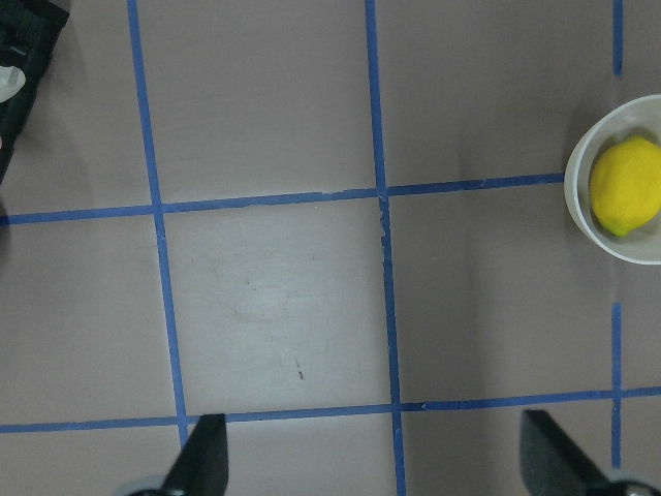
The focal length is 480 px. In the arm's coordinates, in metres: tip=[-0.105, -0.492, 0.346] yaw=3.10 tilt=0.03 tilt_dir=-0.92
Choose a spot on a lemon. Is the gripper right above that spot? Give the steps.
Lemon: pixel (625, 180)
Where the gripper would land: (354, 274)
Error right in the image: about 0.249 m
Error up in the image: about 0.090 m
Image right, in the arm's axes = (cos(yaw), sin(yaw)) = (cos(3.10), sin(3.10)) = (-0.999, 0.042)
Image up, in the arm's axes = (-sin(yaw), cos(yaw)) = (-0.042, -0.999)
Move = error right * image right + error up * image up = 0.249 * (-0.999, 0.042) + 0.090 * (-0.042, -0.999) = (-0.253, -0.079) m
Goal = tip + move = (-0.105, -0.492) + (-0.253, -0.079) = (-0.358, -0.571) m
Distance to move = sqrt((-0.253)^2 + (-0.079)^2) = 0.265 m
Lined up (within 0.02 m)? 0.265 >= 0.02, so no
